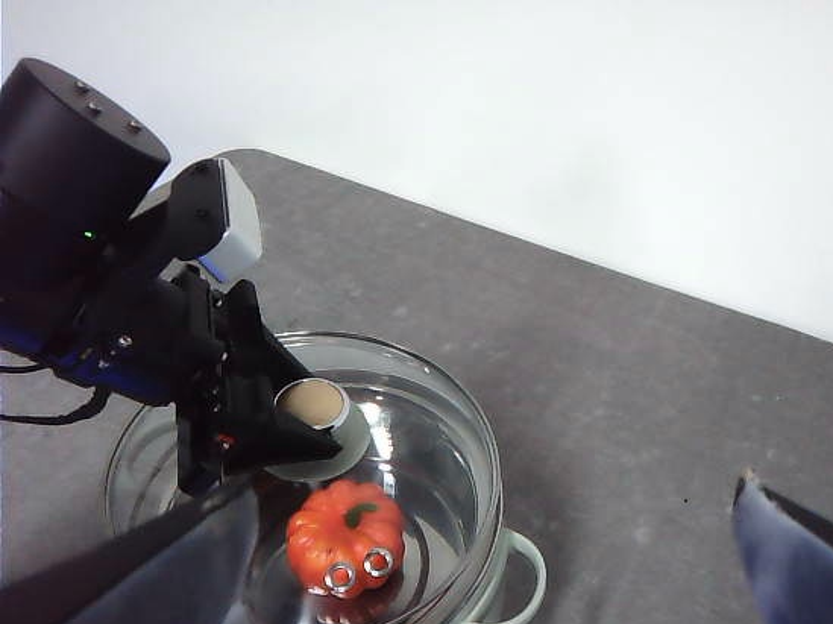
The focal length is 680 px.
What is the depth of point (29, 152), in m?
0.266
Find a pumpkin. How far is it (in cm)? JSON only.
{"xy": [345, 536], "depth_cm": 45.0}
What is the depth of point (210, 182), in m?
0.310
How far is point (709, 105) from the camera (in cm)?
67.3
